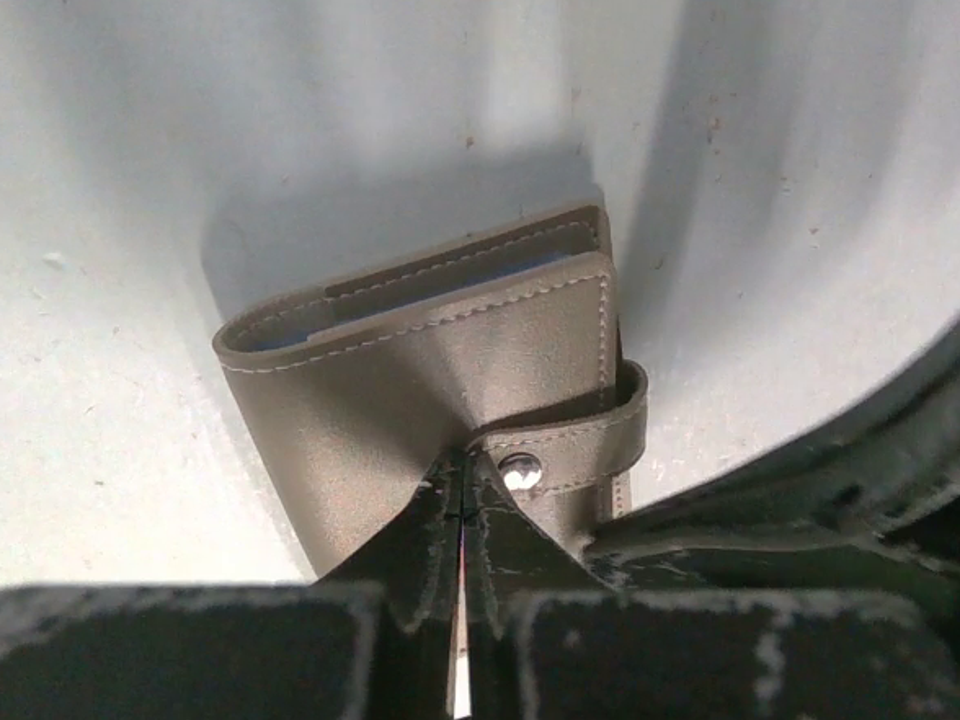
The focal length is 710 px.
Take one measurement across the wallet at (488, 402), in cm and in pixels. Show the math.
Physical size ≈ 8.2 cm
Edges: (267, 466), (632, 362)
Size in pixels = √((632 - 267)² + (466 - 362)²) = 380 px
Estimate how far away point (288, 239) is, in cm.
12.6
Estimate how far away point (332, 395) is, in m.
0.13
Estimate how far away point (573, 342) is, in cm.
14.0
